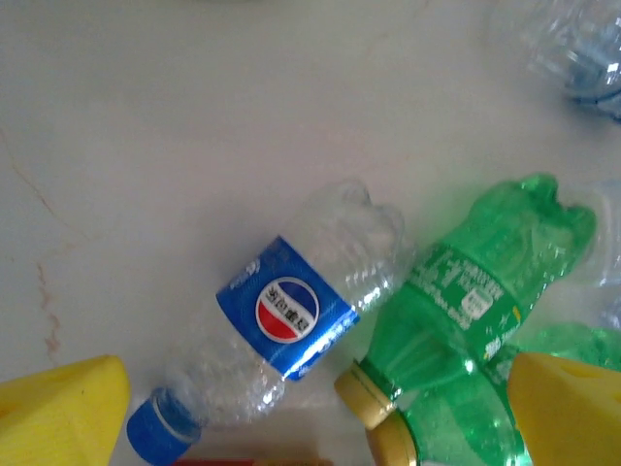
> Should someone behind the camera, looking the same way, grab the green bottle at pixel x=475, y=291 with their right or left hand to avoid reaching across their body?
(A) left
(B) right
(B) right
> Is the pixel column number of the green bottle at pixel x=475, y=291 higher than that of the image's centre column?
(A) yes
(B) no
(A) yes
